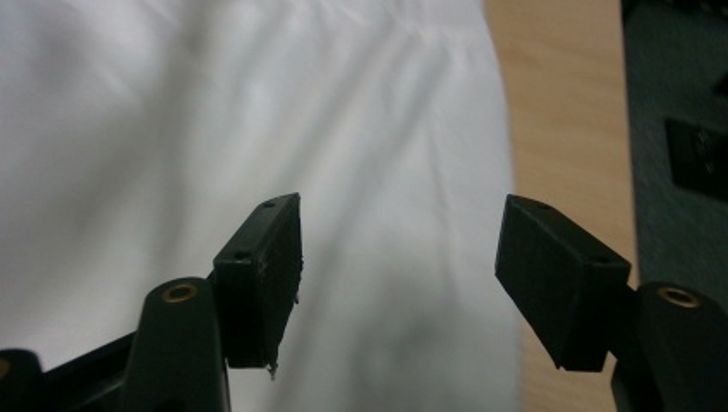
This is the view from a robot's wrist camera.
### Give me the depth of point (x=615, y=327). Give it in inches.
2.8 inches

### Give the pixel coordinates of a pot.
no pot visible

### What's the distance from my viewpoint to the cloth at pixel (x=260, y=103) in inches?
9.3 inches

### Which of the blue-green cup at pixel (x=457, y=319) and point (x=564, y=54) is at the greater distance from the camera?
not in this picture

